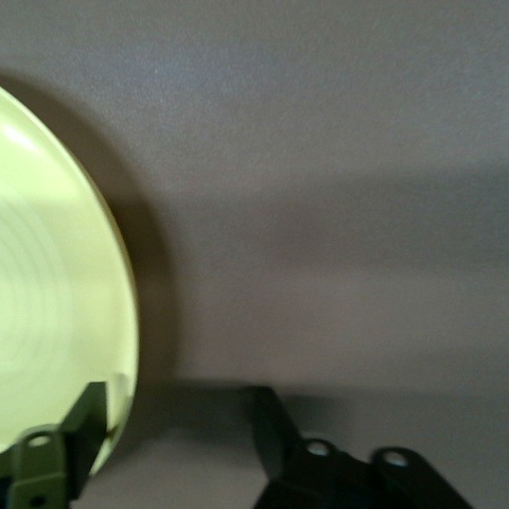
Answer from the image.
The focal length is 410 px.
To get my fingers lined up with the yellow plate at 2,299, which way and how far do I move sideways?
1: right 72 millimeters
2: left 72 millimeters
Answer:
2: left 72 millimeters
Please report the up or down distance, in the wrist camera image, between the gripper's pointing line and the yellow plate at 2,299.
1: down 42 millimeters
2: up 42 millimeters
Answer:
2: up 42 millimeters
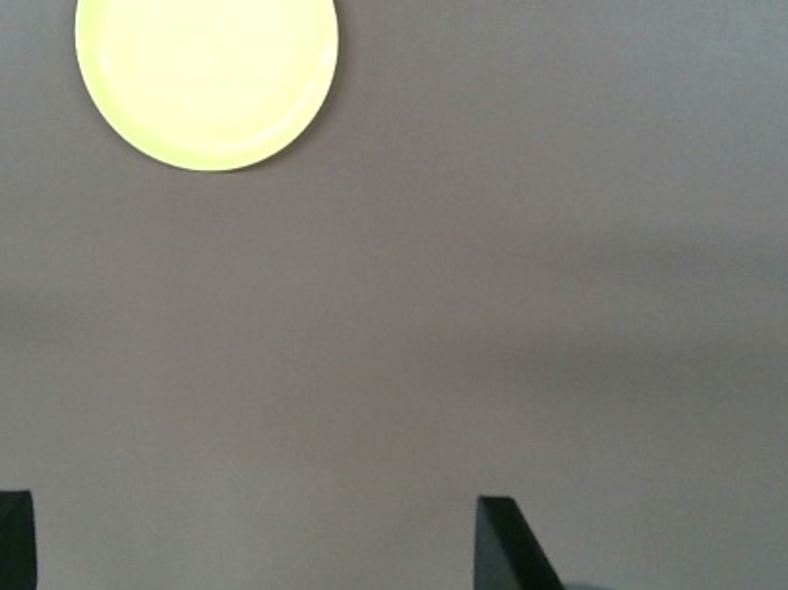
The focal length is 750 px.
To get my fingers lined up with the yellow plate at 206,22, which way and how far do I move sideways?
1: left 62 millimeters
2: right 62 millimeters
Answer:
1: left 62 millimeters
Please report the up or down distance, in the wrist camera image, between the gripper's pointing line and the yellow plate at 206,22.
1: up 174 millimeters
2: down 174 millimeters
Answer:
1: up 174 millimeters
